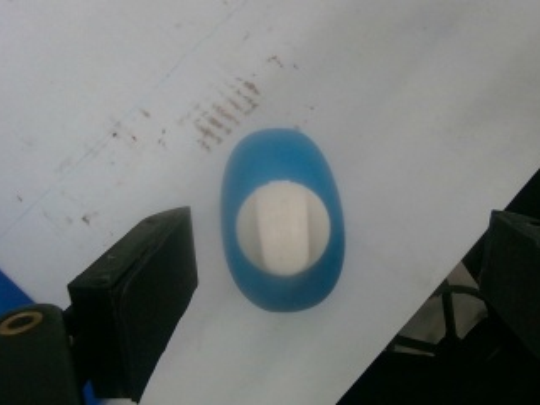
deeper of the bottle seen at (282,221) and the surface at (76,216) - The surface at (76,216).
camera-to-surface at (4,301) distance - 11 inches.
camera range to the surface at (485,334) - 21 inches.
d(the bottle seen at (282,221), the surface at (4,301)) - 11 inches.
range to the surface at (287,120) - 13 inches.
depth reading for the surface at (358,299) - 12 inches.
